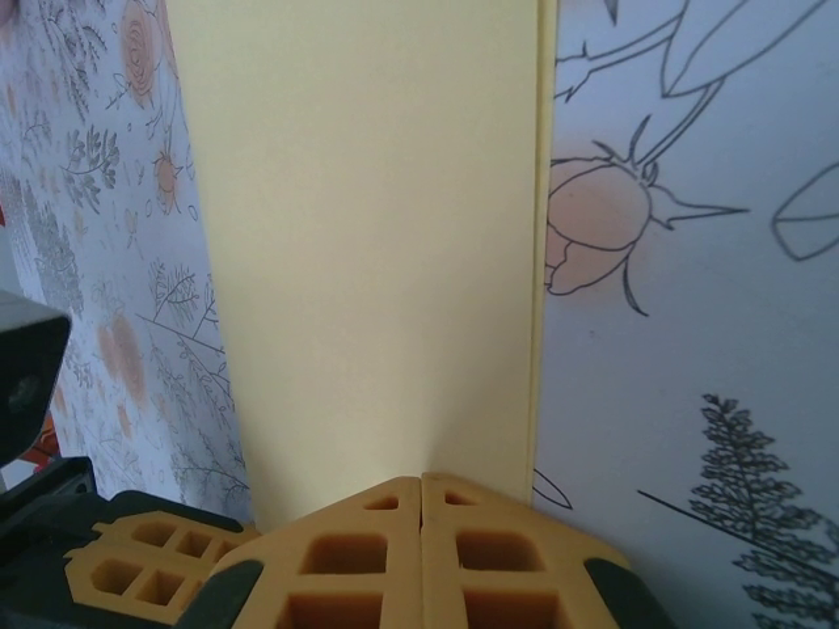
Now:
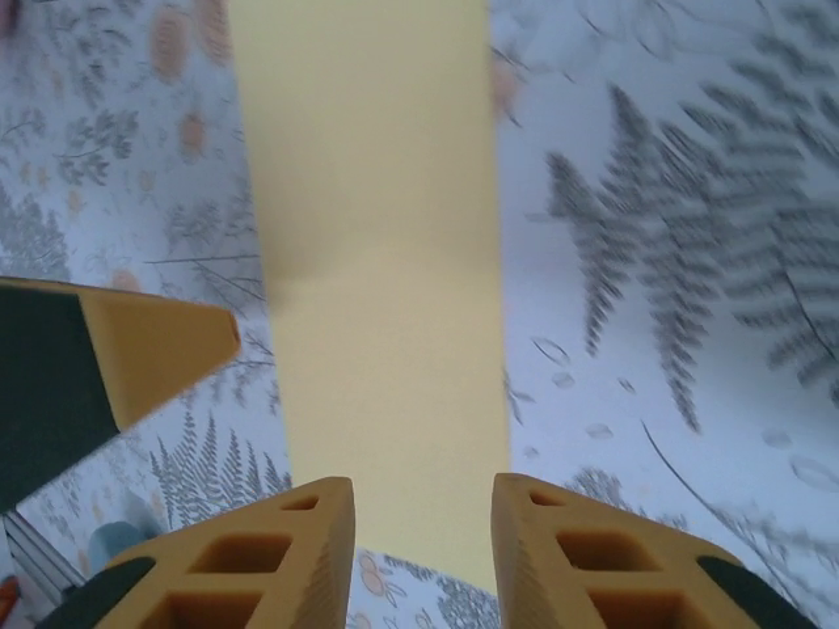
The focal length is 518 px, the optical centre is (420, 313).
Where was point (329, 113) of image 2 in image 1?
[314, 194]
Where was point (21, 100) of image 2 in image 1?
[32, 98]
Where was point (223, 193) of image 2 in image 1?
[199, 264]
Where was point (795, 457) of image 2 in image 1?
out of view
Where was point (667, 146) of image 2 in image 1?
out of view
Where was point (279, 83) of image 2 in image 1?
[252, 132]
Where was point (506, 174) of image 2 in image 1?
[605, 397]
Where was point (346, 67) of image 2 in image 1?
[337, 126]
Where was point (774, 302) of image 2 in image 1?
out of view
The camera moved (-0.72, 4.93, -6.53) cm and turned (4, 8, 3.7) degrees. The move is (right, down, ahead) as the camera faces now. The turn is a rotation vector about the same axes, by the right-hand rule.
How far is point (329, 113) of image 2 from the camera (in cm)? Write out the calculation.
Match in image 1: (314, 194)
Lens distortion: small
Corrected for the turn = (314, 194) rotated by (-4, -8, -3.7) degrees = (231, 237)
Parallax in y = 237 - 113 = 124 px
Pixels from centre = 237 - 313 = -76 px
Depth = (focal length · move down - pixels from centre · move ahead) / parallax = (518 · 4.93 - (-76) · (-6.53)) / 124 = (2553.74 - 496.28) / 124 = 2057.46 / 124 = 16.6 cm
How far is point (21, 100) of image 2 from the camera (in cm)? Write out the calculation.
Match in image 1: (32, 98)
Lens distortion: small
Corrected for the turn = (32, 98) rotated by (-4, -8, -3.7) degrees = (-96, 145)
Parallax in x = -96 - 21 = -117 px
Pixels from centre = -96 - 420 = -516 px
Depth = (focal length · move right - pixels from centre · move ahead) / parallax = (518 · (-0.72) - (-516) · (-6.53)) / (-117) = (-372.96 - 3369.48) / (-117) = -3742.44 / (-117) = 32.0 cm
